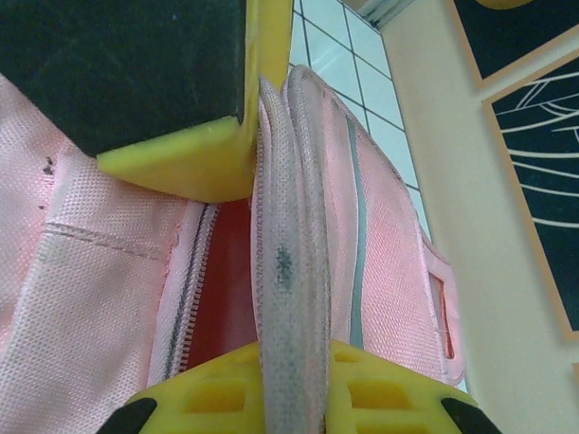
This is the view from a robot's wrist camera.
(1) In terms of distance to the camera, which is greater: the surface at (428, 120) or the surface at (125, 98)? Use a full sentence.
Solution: Between the surface at (428, 120) and the surface at (125, 98), the object deeper in the scene is the surface at (428, 120).
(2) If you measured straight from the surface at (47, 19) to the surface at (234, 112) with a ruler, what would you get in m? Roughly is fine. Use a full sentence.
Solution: A straight line from the surface at (47, 19) to the surface at (234, 112) would be 0.03 m long.
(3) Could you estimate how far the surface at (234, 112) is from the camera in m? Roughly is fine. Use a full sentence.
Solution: The distance between the lens and the surface at (234, 112) is 0.07 m.
